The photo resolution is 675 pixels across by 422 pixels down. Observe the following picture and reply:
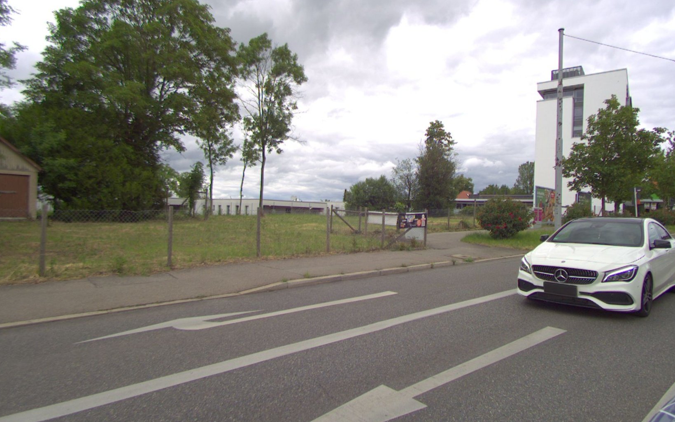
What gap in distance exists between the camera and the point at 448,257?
1217cm

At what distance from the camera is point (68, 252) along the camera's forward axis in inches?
412

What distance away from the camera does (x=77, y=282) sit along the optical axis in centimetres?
740

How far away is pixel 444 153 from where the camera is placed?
193 ft

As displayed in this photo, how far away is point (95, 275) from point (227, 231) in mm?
9868

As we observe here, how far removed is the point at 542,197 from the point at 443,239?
18223 millimetres

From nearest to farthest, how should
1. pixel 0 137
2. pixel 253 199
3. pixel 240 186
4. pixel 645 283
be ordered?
pixel 645 283
pixel 0 137
pixel 240 186
pixel 253 199

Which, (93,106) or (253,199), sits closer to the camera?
(93,106)

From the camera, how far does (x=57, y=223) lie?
19.4 meters

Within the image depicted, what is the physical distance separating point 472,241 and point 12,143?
2238cm

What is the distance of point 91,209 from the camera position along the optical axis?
2156 cm

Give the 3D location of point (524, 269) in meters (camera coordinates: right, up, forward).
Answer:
(3.11, -0.93, 6.72)

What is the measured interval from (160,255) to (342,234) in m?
8.63

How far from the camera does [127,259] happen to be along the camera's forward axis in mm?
9248

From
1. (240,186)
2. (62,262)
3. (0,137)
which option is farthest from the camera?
(240,186)

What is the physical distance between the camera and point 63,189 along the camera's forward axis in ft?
69.1

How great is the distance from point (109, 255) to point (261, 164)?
2324 cm

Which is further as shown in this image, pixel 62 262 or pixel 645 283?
pixel 62 262

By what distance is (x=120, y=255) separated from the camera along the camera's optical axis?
397 inches

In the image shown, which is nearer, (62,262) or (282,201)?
(62,262)

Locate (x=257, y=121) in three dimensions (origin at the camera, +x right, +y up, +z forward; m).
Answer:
(-6.48, 6.92, 33.01)

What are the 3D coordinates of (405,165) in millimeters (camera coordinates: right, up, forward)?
(10232, 6569, 60821)

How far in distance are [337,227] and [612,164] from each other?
717 inches
